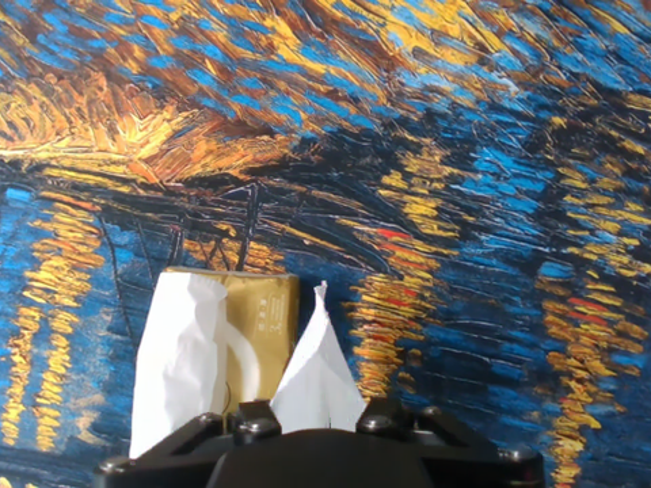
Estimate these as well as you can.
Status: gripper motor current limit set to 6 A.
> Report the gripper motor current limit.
The gripper motor current limit is 6 A.
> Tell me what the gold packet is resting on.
The gold packet is on a surface with a blue and orange painted pattern.
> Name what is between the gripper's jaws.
A white, tissue-like piece
> Which is more close to camera, pixel <303, 286> or pixel <182, 393>?
Pixel <182, 393>
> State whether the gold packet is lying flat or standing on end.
The gold packet is lying flat.
> Is it pixel <42, 204> or the box near <261, 323> that's farther from the camera?
Pixel <42, 204>
